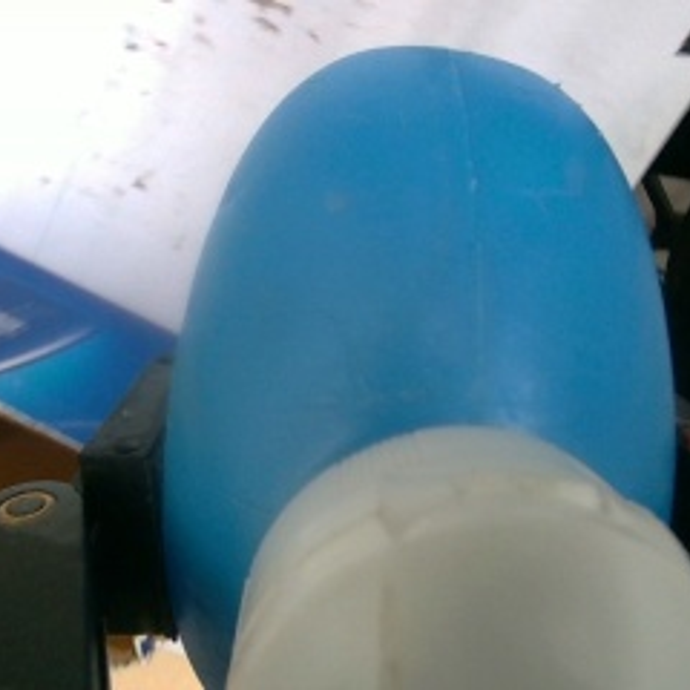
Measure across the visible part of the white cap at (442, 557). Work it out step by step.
Physical size ≈ 3.7 cm
Edges: (257, 557), (688, 557)
Size in the image = 688 - 257 = 431 px
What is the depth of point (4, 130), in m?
0.370
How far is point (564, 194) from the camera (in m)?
0.075
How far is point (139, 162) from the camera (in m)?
0.373
